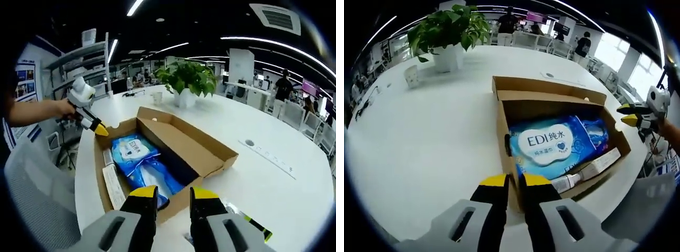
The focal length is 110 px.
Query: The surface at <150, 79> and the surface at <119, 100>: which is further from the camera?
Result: surface at <150, 79>
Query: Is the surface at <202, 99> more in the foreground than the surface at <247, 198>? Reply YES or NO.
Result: NO.
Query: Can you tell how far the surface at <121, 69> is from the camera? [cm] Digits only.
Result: 515.9
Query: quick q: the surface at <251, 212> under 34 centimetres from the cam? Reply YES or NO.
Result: YES.
